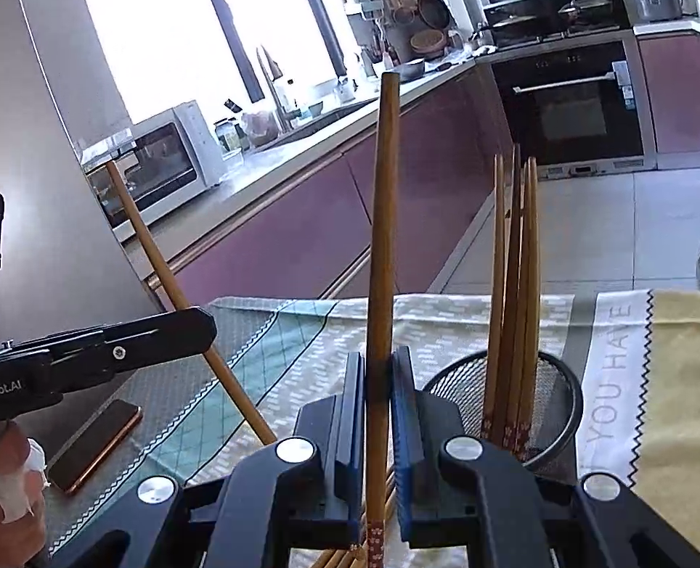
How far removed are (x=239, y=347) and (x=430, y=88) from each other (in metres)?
1.549

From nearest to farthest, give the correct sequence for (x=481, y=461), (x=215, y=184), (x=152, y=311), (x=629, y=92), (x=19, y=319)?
(x=481, y=461) < (x=19, y=319) < (x=152, y=311) < (x=215, y=184) < (x=629, y=92)

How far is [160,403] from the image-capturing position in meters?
0.480

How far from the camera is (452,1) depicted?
237.6 centimetres

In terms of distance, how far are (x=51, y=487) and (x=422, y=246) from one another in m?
1.442

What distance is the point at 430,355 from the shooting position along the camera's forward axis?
1.290 ft

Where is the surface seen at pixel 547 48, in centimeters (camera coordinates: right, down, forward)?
(99.3, -118.3, 186.7)

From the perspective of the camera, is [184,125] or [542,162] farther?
[542,162]

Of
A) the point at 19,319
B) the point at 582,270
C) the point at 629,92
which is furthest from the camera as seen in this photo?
the point at 629,92

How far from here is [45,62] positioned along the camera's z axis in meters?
0.995

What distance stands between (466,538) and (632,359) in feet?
0.946

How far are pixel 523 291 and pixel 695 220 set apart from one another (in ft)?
6.063

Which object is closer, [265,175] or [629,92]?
[265,175]

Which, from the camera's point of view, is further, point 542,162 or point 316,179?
point 542,162

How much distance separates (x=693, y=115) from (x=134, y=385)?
2.480 meters

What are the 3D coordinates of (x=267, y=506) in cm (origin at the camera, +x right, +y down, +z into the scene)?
(-1.4, 3.6, 6.5)

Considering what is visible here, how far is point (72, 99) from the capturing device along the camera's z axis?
43.29 inches

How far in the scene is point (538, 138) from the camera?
2.194 metres

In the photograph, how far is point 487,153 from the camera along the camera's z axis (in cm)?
228.3

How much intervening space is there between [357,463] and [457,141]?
2.055m

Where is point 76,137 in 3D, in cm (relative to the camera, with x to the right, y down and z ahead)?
(-84.9, -43.4, 113.0)

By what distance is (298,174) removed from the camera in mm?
1129

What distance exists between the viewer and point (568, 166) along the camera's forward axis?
217.8cm
